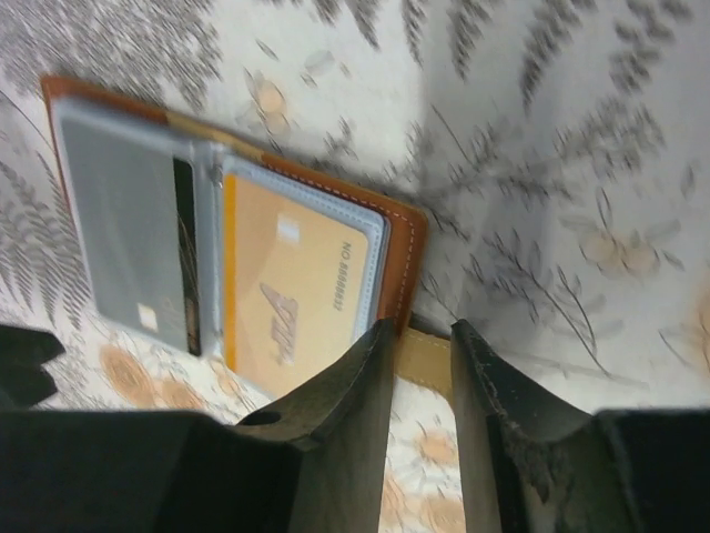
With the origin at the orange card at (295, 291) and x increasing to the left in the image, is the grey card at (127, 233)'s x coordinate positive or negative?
positive

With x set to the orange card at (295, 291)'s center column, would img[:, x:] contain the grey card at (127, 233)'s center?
no

